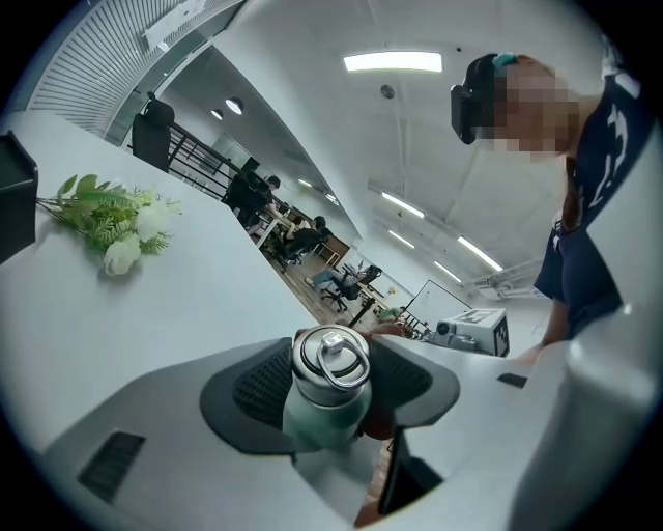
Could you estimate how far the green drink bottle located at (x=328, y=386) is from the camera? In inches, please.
Somewhere near 3 inches.

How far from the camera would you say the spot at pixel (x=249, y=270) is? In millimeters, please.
Roughly 376 millimeters.

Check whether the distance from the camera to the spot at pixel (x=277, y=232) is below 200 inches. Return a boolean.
True

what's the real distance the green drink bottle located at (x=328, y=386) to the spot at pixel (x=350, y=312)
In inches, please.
135 inches

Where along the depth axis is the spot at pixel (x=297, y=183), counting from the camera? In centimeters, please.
Close to 583 centimeters.

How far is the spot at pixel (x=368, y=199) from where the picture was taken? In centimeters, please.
Roughly 557 centimeters from the viewpoint.

